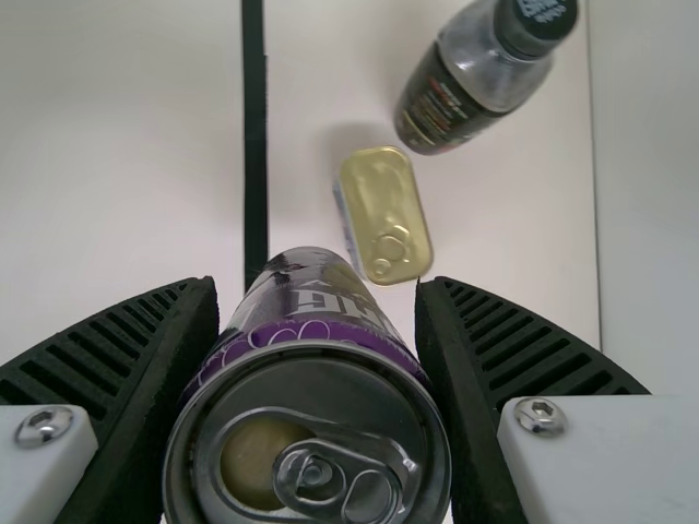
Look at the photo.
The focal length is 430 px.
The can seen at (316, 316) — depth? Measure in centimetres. Its depth is about 8.9 cm.
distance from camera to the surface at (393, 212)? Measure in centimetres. Somewhere near 31.4 cm.
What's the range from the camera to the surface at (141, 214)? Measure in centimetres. Depth: 32.6 cm.
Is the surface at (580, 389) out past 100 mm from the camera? No.
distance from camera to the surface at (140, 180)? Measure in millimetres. The depth is 327 mm.
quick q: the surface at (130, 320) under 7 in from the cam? Yes.
